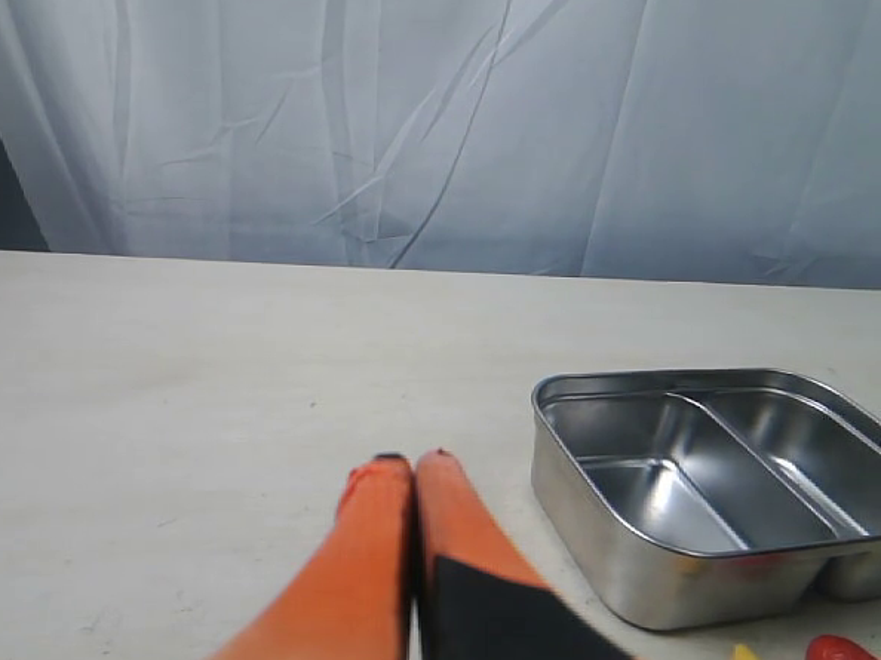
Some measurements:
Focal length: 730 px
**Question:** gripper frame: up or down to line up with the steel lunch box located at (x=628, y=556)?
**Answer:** down

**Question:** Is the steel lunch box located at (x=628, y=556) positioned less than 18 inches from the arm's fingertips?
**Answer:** yes

